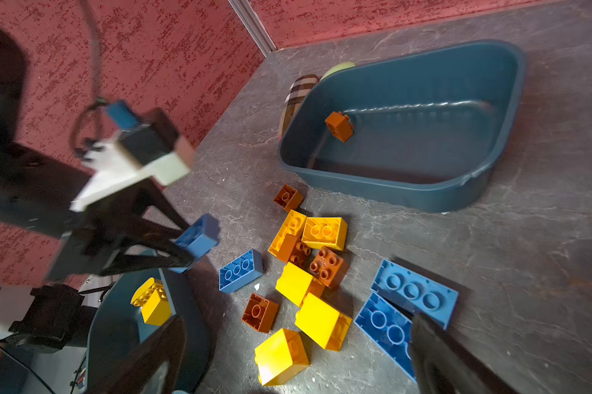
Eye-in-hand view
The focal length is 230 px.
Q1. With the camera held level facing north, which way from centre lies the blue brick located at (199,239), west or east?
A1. west

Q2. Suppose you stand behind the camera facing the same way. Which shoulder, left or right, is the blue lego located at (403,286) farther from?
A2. left

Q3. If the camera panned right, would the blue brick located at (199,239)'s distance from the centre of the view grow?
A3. yes

